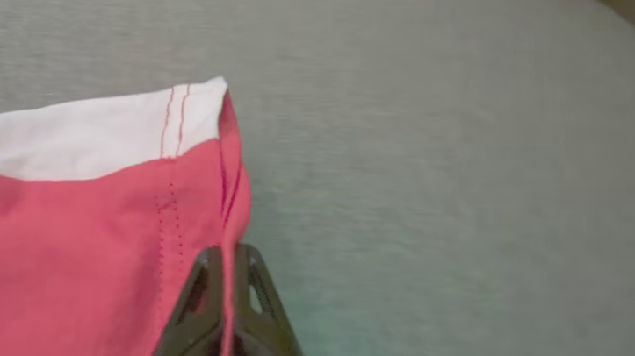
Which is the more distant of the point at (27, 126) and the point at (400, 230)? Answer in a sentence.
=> It's the point at (400, 230).
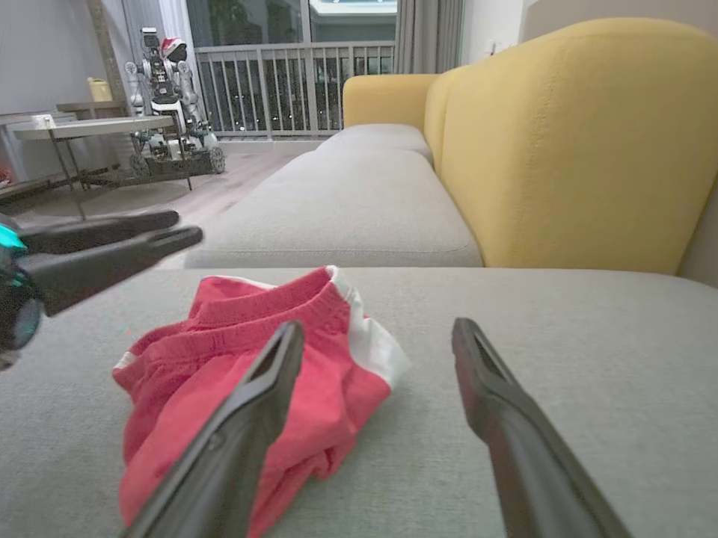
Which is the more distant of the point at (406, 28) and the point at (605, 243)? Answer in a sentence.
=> It's the point at (406, 28).
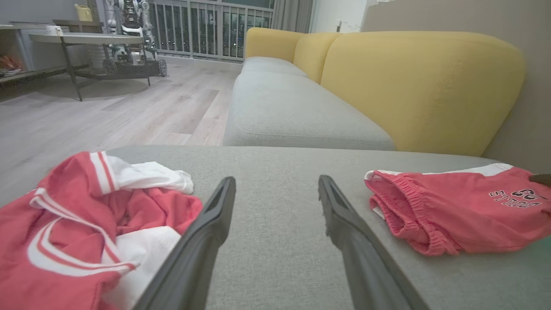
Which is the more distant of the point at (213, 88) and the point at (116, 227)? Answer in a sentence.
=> It's the point at (213, 88).
